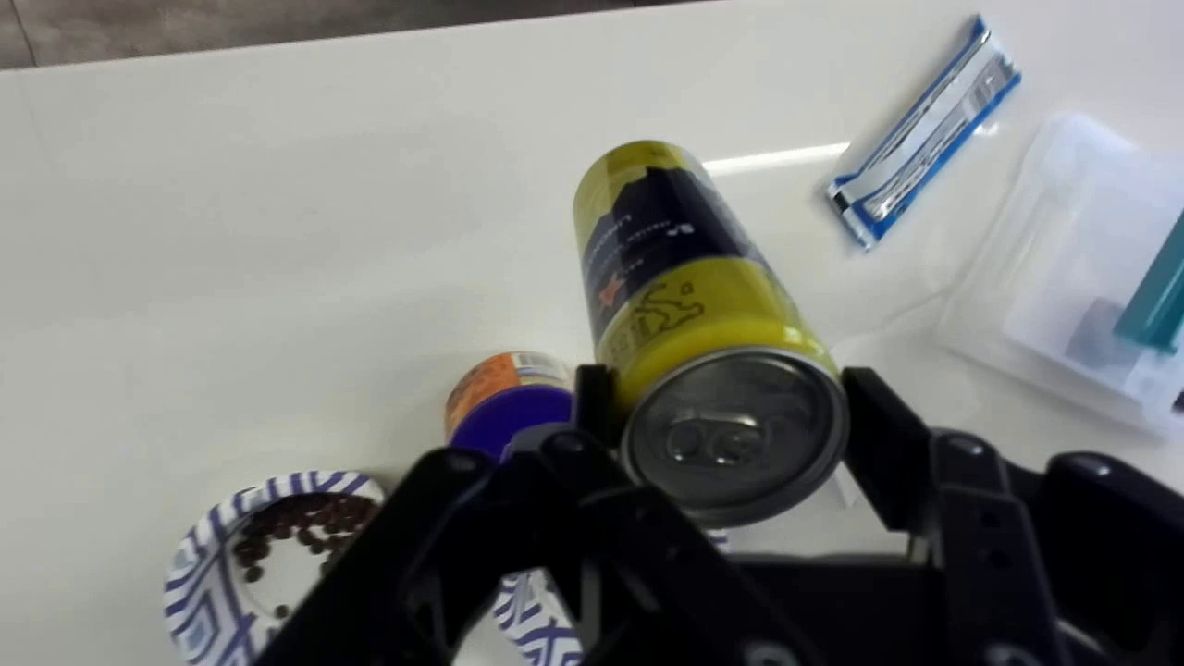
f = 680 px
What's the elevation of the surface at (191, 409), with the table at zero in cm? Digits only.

0.0

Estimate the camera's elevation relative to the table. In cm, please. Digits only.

37.2

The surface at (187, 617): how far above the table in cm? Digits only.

3.4

